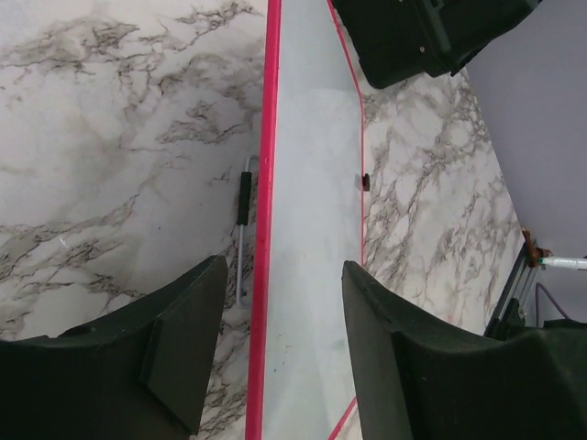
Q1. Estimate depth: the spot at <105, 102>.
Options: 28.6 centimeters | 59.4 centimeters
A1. 28.6 centimeters

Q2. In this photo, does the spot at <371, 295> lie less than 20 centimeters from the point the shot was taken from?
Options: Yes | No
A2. Yes

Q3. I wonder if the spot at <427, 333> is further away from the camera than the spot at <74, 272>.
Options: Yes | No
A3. No

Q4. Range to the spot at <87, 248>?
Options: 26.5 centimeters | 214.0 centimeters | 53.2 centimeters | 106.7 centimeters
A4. 26.5 centimeters

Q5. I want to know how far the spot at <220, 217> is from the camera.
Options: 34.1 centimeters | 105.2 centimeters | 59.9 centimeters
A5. 34.1 centimeters

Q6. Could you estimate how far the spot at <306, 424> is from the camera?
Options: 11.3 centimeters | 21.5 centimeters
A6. 21.5 centimeters

